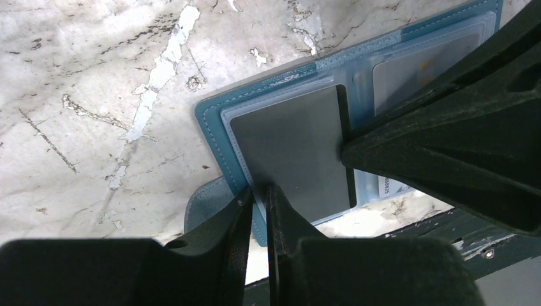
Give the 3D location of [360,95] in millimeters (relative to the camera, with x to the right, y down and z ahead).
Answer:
(43, -30, 135)

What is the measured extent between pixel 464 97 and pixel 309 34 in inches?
2.59

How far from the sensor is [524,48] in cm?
8.4

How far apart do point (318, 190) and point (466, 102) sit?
8.8 centimetres

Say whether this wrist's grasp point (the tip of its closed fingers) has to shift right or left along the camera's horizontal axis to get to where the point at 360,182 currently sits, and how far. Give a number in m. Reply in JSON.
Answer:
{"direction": "right", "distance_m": 0.060}

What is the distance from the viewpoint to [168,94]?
118 mm

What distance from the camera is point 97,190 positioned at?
13.1 cm

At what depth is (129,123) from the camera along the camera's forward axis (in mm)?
120

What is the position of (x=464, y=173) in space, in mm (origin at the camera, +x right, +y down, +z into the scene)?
(80, 7, 115)

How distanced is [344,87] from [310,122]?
23 millimetres

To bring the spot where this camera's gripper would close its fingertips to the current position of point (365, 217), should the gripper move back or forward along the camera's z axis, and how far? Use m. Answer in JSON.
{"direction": "forward", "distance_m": 0.047}

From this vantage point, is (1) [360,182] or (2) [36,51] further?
(1) [360,182]

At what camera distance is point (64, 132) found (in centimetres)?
11.5

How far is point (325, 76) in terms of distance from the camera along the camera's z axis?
12.8 cm

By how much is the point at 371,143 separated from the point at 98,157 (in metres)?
0.123

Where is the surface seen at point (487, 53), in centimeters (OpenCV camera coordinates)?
(7.4, -3.5, 9.4)

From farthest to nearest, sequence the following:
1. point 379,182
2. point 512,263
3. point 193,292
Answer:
1. point 512,263
2. point 379,182
3. point 193,292

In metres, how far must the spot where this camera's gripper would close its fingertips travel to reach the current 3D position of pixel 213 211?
0.028

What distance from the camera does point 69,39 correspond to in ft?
0.326

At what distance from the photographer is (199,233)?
0.270 ft

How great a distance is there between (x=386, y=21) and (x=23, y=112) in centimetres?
15.8

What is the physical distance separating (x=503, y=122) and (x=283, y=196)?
86 mm

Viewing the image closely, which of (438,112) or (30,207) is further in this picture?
(30,207)

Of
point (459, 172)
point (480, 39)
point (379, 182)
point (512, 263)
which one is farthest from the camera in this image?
point (512, 263)

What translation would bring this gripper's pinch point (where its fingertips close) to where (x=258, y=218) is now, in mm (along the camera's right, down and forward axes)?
(-1, 18, 14)

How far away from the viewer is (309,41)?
0.123 m

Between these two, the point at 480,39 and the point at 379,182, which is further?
the point at 379,182
